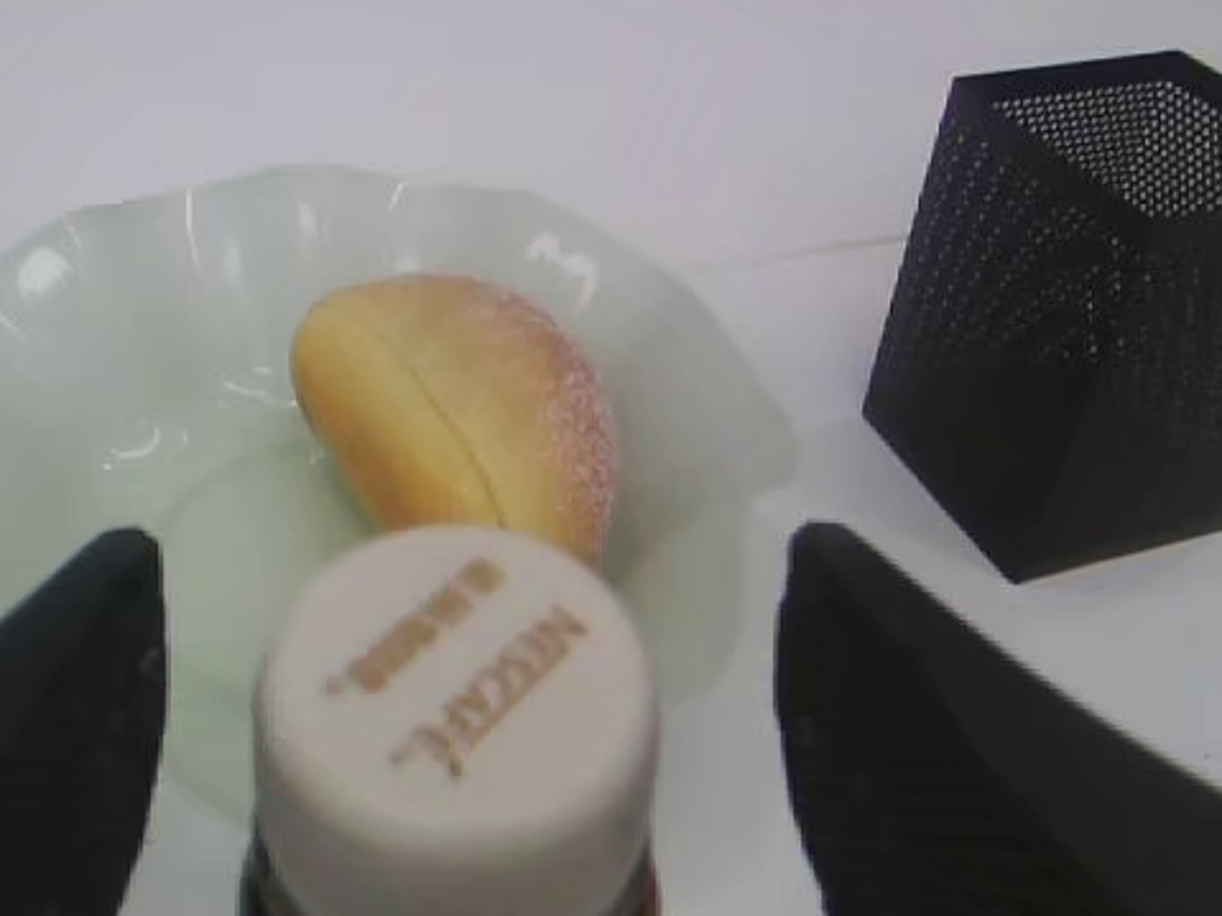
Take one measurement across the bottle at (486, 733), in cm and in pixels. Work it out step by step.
Real span ≈ 3.0 cm
Opposite edges: (256, 733), (656, 733)
Span in the image = 656 − 256 = 400 px
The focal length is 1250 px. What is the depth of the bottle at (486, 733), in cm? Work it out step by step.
Depth = focal length × real span ÷ span in the image = 1250 × 3.0 ÷ 400 = 9.4 cm
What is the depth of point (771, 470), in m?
0.283
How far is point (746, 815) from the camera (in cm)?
27.0
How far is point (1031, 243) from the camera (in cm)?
29.9
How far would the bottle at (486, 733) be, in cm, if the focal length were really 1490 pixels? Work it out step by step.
Depth = focal length × real span ÷ span in the image = 1490 × 3.0 ÷ 400 = 11.2 cm
